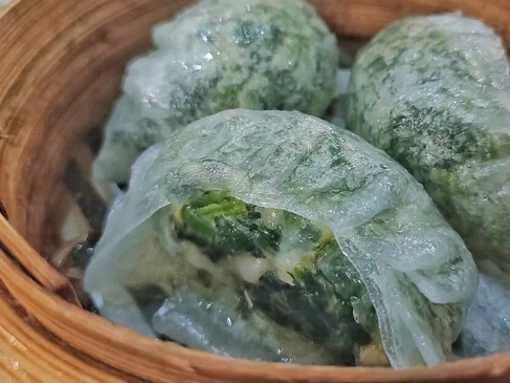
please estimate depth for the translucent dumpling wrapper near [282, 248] 6.6 in
